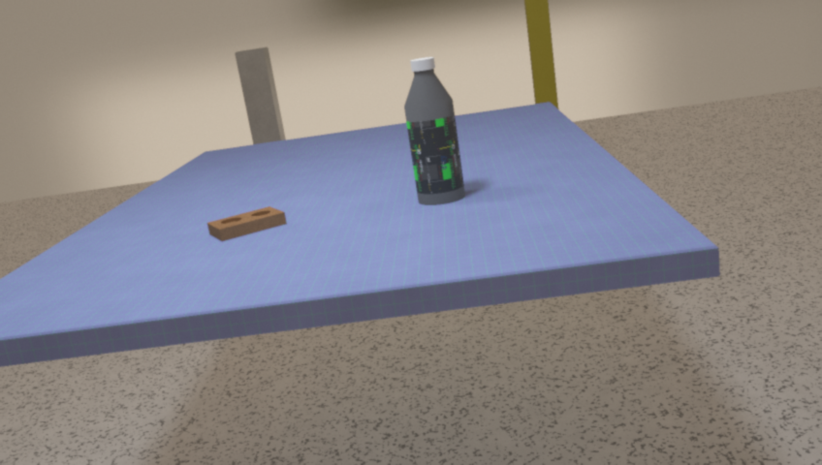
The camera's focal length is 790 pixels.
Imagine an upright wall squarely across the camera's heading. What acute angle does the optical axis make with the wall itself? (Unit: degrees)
75°.

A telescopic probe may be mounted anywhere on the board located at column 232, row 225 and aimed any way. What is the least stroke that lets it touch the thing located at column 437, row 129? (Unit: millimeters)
174 mm.

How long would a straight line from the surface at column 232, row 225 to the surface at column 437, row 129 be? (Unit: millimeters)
286 mm.

